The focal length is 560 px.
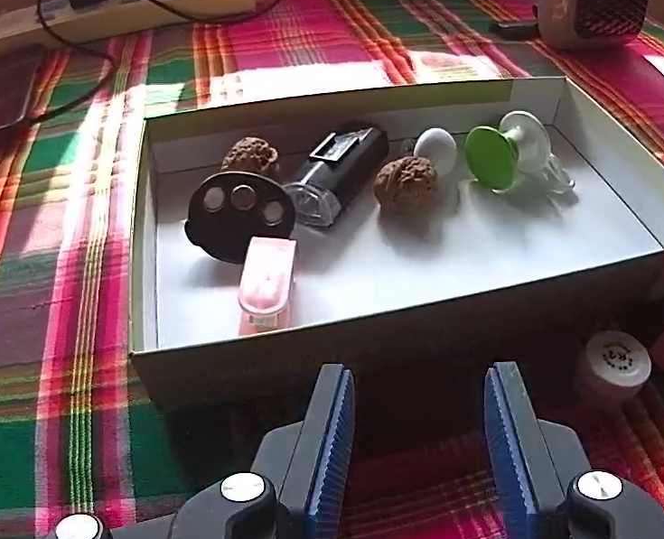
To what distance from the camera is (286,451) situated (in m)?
0.093

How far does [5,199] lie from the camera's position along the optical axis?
277 millimetres

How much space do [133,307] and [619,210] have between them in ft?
0.776

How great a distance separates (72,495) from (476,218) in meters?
0.212

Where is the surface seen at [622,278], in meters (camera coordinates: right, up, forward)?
(0.114, -0.005, 0.199)

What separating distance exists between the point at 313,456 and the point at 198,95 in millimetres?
305

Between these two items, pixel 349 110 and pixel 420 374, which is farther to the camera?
pixel 349 110

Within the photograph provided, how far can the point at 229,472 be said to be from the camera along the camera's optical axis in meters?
0.177

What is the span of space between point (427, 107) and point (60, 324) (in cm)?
21.7

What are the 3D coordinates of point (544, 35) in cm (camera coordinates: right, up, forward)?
(17.2, 19.5, 40.9)

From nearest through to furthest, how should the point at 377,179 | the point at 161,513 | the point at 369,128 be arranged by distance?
1. the point at 161,513
2. the point at 377,179
3. the point at 369,128

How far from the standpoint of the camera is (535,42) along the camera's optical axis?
1.389 ft

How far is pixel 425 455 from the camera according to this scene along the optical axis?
0.179 metres

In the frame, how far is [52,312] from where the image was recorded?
0.223 meters

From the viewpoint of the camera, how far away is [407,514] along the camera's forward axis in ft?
0.541

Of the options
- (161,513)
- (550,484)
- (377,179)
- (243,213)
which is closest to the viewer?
(550,484)

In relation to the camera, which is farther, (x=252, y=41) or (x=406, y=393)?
(x=252, y=41)

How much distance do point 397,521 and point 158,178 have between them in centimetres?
20.6

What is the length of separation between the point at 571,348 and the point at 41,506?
0.210 m

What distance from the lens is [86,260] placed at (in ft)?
0.804

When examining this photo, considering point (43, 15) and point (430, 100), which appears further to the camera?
point (43, 15)

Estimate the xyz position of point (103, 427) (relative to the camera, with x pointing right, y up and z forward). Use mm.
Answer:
(-85, -58, 187)

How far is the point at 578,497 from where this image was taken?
0.072m
